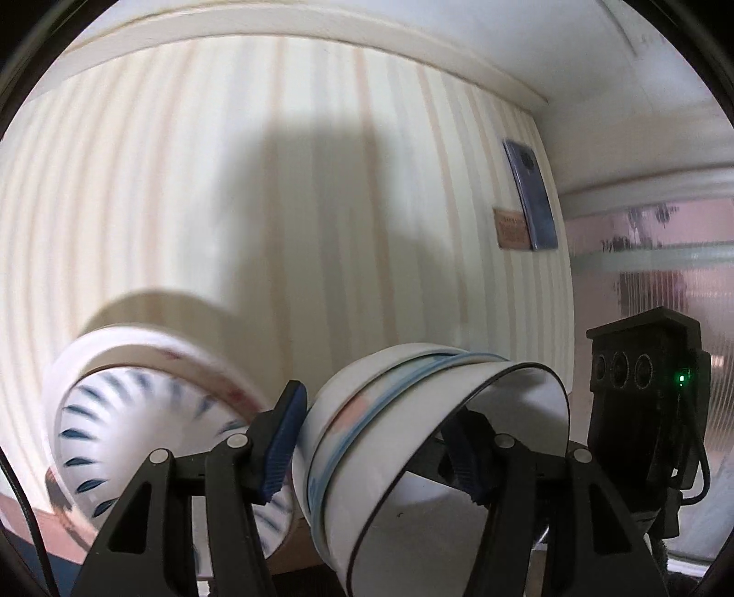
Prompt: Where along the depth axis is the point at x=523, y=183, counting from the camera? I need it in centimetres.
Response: About 30.2cm.

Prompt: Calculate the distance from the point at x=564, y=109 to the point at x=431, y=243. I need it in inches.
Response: Around 16.0in.

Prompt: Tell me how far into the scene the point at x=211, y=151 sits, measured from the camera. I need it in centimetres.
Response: It's about 16.5cm away.

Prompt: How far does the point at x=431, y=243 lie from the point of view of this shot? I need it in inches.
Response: Estimated at 9.7in.

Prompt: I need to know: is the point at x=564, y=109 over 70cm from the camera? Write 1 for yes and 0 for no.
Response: 0

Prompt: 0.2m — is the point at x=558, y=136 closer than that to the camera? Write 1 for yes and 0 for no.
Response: 0

